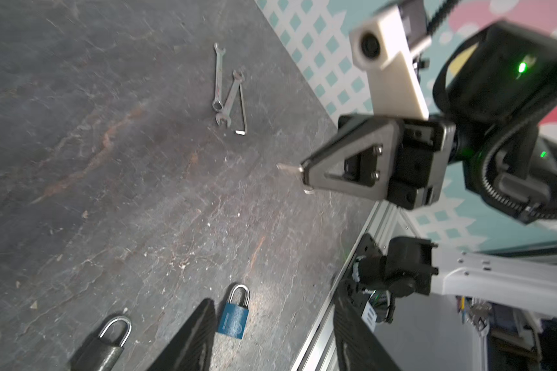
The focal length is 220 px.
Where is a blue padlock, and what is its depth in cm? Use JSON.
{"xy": [233, 319], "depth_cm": 29.0}
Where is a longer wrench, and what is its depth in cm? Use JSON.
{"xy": [216, 104], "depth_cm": 41.0}
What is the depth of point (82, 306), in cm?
22.7
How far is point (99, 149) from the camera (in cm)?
28.2
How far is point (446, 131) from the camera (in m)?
0.158
